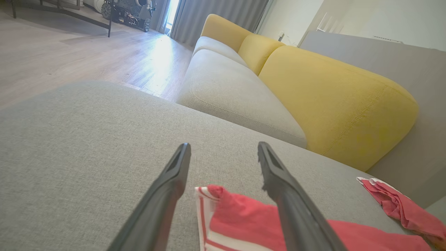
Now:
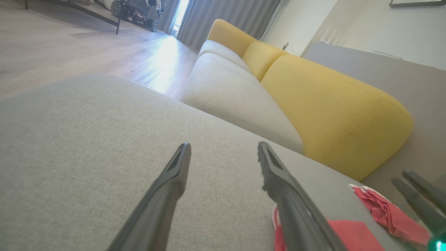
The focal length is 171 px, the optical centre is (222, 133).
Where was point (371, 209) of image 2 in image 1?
[382, 202]
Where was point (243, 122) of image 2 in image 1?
[243, 119]
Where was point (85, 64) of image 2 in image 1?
[78, 70]
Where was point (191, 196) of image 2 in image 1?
[192, 208]
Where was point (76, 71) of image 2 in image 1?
[69, 78]
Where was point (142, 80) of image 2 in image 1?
[137, 82]
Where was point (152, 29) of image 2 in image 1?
[145, 29]
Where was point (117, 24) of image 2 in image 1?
[108, 27]
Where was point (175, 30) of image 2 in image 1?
[168, 29]
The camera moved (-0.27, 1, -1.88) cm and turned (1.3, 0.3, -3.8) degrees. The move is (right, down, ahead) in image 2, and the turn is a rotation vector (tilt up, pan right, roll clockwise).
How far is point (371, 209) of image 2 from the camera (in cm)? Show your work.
Match in image 1: (382, 202)
Lens distortion: too large to triangulate
Estimated depth ≈ 40.1 cm
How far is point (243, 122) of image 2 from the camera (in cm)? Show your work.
Match in image 1: (243, 119)
Lens distortion: small
With the camera's turn undone = (243, 119) rotated by (-1.3, -0.3, 3.8) degrees = (243, 124)
Parallax in y = 124 - 122 = 2 px, too small to triangulate
Estimated depth ≈ 64.0 cm
